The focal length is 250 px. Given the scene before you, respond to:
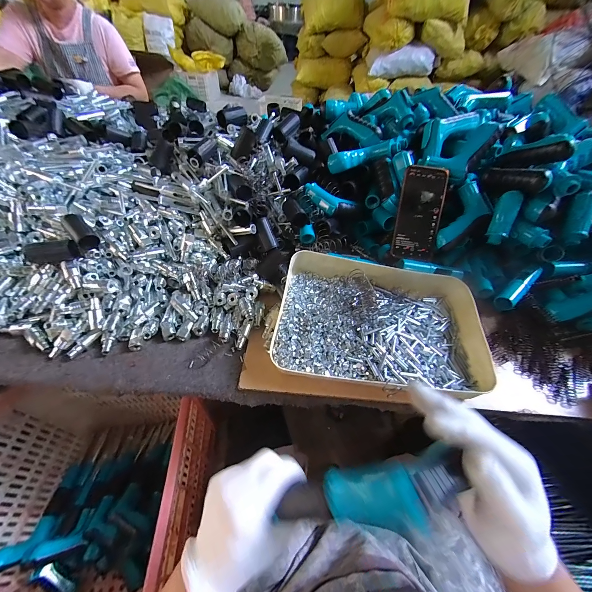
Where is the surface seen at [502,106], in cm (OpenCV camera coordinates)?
(45.8, -42.0, 56.4)

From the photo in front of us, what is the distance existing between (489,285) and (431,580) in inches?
18.45

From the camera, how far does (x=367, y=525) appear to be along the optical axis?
414 mm

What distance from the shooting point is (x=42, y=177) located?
48.9cm

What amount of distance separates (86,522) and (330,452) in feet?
2.202

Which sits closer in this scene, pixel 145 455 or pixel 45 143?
pixel 45 143

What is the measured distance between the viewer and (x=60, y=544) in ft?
1.913

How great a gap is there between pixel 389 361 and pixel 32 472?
35.90 inches

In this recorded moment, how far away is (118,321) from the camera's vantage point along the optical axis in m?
0.422

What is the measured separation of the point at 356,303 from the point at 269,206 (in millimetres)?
265

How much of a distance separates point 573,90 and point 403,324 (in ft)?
7.358

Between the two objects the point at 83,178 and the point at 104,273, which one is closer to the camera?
the point at 104,273

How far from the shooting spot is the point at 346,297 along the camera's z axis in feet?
1.502

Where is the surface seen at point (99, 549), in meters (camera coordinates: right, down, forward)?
(-0.461, 0.595, 0.596)

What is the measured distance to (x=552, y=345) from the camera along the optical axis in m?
0.429

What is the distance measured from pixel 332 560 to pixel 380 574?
0.090 meters

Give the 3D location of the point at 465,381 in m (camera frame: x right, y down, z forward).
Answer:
(0.258, 0.130, 0.387)

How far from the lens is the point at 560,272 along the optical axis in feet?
1.514

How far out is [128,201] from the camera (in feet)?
1.652

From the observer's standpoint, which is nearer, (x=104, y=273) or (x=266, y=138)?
(x=104, y=273)

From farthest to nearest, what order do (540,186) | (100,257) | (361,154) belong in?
1. (361,154)
2. (100,257)
3. (540,186)

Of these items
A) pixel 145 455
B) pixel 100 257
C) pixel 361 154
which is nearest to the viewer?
pixel 100 257

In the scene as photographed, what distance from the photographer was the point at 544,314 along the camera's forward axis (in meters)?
0.436
